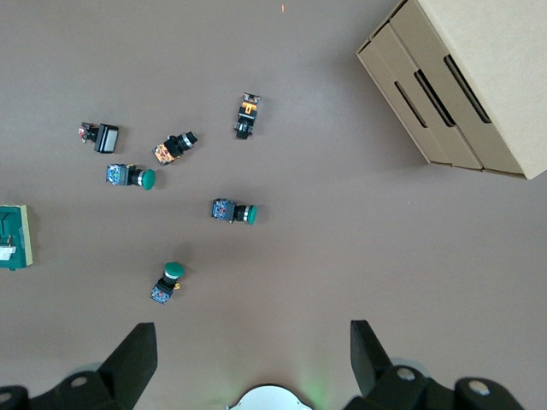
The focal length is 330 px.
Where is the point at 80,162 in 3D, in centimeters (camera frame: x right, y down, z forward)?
(-36.5, -8.2, 61.5)

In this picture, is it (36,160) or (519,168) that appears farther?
(36,160)

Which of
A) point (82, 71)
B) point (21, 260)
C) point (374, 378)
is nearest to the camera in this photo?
point (374, 378)

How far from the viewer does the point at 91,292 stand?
2.193 ft

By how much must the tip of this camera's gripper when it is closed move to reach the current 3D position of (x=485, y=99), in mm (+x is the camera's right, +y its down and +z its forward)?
(234, -173, 183)

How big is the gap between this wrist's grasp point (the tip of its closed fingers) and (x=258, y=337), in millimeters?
564

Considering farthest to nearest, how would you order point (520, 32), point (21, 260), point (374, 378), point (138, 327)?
1. point (21, 260)
2. point (520, 32)
3. point (138, 327)
4. point (374, 378)

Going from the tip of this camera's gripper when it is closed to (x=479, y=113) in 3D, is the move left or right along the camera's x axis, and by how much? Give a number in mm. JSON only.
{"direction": "right", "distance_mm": 238}

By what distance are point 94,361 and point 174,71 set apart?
620 mm

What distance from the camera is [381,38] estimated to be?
0.451 meters

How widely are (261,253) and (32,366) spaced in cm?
55.9

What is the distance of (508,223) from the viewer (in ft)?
2.073

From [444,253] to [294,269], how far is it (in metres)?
0.297

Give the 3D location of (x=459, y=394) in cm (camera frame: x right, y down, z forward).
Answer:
(5.3, 5.5, 9.5)

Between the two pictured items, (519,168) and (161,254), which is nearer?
(519,168)

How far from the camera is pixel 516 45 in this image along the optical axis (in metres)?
0.336

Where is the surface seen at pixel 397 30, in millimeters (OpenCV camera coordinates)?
(149, -216, 402)

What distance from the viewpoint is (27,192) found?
2.056ft

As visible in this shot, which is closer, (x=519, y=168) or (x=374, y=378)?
(x=374, y=378)

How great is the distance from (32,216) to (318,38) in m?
0.632

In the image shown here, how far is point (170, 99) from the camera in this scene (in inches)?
23.27

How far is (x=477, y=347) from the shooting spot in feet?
2.251

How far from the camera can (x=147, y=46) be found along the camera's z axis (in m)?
0.574

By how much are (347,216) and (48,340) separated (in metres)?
0.674

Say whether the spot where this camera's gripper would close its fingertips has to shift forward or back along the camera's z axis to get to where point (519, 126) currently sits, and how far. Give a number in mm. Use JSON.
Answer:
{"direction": "forward", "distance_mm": 188}

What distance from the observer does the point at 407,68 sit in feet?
1.456

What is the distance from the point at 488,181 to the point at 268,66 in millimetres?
459
